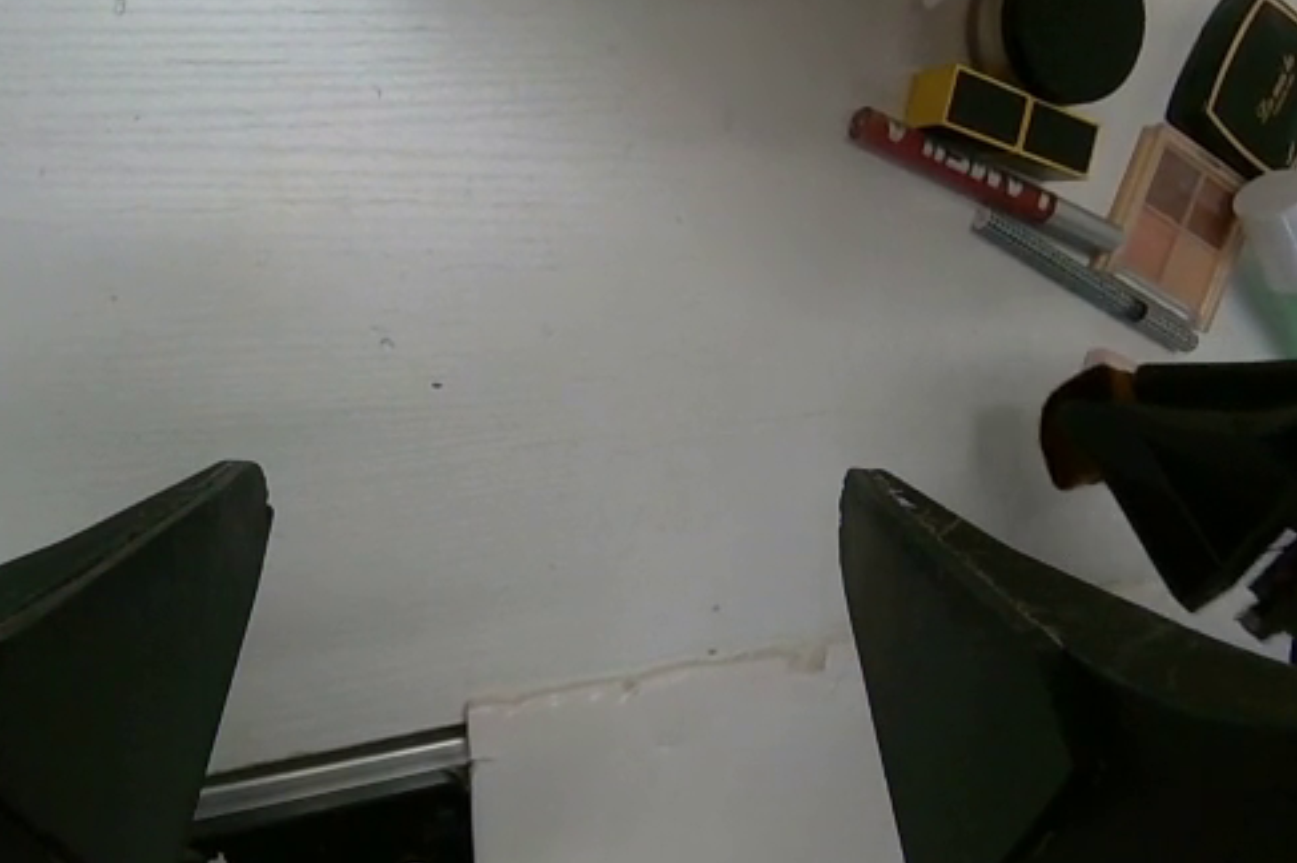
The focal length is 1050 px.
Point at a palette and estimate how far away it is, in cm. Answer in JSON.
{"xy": [1175, 217], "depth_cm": 43.9}
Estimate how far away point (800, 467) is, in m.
0.396
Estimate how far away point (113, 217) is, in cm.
30.1
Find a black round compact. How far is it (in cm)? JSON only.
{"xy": [1058, 9], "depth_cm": 38.1}
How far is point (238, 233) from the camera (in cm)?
31.4
